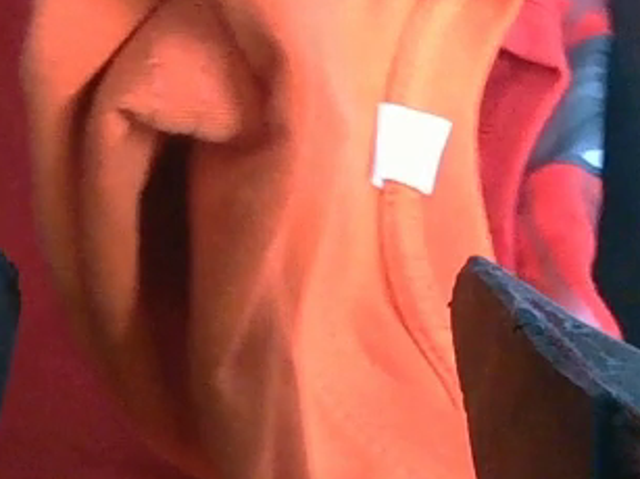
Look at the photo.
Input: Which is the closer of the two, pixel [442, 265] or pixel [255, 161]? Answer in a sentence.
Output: Pixel [255, 161] sits closer.
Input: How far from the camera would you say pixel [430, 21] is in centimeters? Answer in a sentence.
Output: The camera is 27.7 cm from pixel [430, 21].
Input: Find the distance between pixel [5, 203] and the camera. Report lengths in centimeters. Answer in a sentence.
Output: I'd say 20.1 cm.
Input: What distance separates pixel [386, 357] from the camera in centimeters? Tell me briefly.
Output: 21.2 cm or so.
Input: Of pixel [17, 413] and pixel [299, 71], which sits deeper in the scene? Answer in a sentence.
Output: Pixel [17, 413] is the more distant one.
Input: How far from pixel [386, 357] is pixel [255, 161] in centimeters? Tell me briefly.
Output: 11.4 cm
